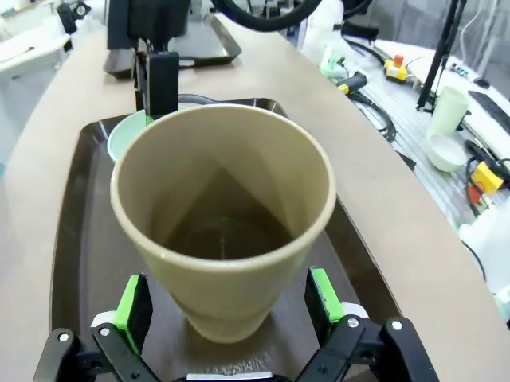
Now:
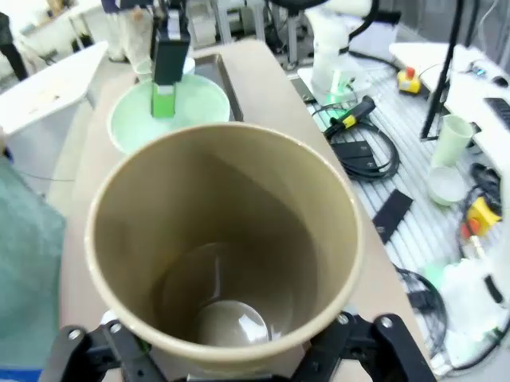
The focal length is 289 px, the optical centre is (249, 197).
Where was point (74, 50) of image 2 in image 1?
hidden
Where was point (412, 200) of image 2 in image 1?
[415, 163]
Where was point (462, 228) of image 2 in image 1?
[469, 190]
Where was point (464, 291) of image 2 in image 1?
[493, 236]
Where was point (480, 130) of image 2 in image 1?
[470, 113]
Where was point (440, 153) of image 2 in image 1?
[437, 122]
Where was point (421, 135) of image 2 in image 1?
[418, 104]
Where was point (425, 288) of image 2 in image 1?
hidden
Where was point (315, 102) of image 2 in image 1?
hidden
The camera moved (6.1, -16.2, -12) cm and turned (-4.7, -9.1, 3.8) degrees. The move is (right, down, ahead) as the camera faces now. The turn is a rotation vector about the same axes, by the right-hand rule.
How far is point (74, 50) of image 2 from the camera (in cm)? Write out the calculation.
In image 1: hidden, so can't triangulate
Depth ≈ 316.2 cm
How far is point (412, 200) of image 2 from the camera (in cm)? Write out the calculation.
In image 1: (415, 163)
Lens distortion: too large to triangulate
Depth ≈ 63.3 cm
